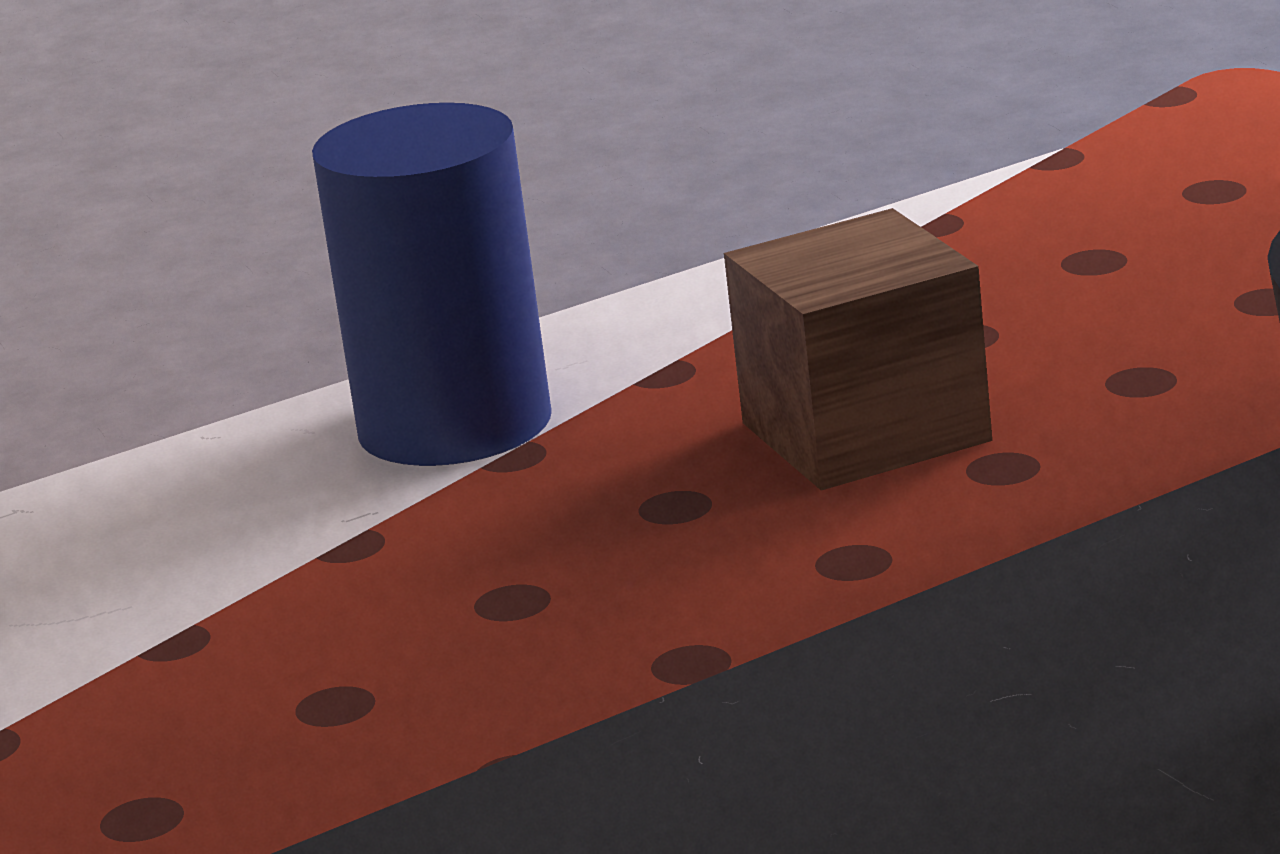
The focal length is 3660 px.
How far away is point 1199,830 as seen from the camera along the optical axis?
0.644m

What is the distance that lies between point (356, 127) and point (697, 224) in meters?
2.561

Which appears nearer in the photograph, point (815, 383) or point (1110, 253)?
point (815, 383)

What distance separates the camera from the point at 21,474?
3.062 metres

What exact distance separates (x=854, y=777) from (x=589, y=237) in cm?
273.6

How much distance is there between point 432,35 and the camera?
3.982m

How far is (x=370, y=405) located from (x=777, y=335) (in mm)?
101

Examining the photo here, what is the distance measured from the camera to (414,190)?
0.811m

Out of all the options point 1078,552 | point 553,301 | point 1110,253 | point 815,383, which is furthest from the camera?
point 553,301

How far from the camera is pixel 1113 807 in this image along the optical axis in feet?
2.147

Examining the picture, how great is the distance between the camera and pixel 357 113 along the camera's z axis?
148.84 inches

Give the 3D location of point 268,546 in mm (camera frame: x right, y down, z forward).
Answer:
(-82, 26, 811)

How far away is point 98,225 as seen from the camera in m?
3.571

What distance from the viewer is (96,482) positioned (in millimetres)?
852

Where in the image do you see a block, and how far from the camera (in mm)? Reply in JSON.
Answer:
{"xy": [859, 347], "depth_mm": 793}

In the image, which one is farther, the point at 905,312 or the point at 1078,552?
the point at 905,312

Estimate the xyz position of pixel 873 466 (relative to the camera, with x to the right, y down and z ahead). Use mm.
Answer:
(51, 9, 806)

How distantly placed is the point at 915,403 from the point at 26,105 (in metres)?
3.219
